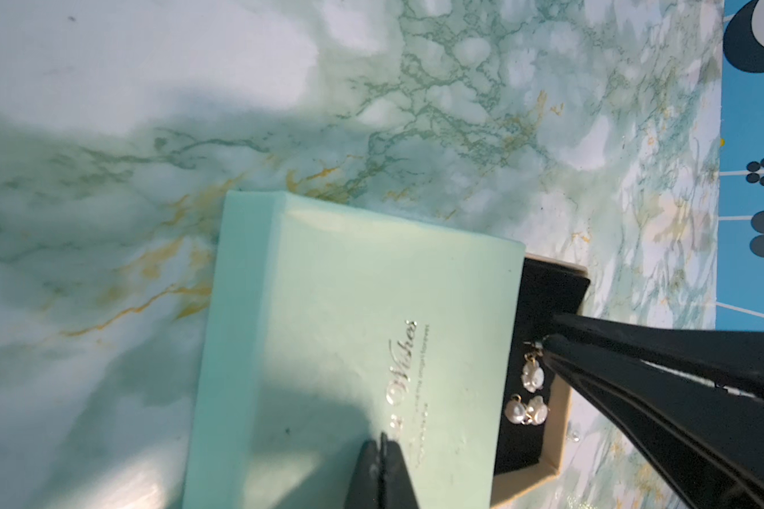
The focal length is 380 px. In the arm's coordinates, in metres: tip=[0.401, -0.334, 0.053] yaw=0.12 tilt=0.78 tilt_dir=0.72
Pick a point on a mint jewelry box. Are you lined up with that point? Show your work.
Mint jewelry box: pixel (341, 337)
Where the gripper would land if lowered vertically: (294, 412)
Gap right in the image ≈ -0.006 m, ignoring height (the point only appears right of the landing spot because of the viewpoint)
Gap up in the image ≈ 0.032 m
Image right, in the arm's axes = (cos(yaw), sin(yaw)) = (cos(0.12), sin(0.12)) = (0.993, 0.120)
Image up, in the arm's axes = (-sin(yaw), cos(yaw)) = (-0.120, 0.993)
Move = gap right × image right + gap up × image up = -0.006 × (0.993, 0.120) + 0.032 × (-0.120, 0.993) = (-0.010, 0.031) m
Target = tip + move = (0.401, -0.334) + (-0.010, 0.031) = (0.391, -0.303) m
Length of the move = √((-0.010)² + 0.031²) = 0.033 m
Lined up (within 0.02 m)? 0.033 ≥ 0.02, so no
